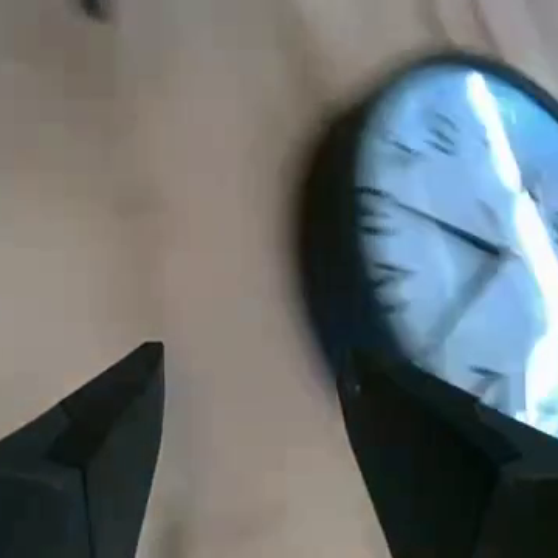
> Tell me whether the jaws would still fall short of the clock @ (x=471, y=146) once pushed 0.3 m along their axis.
No
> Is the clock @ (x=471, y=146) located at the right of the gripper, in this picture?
Yes
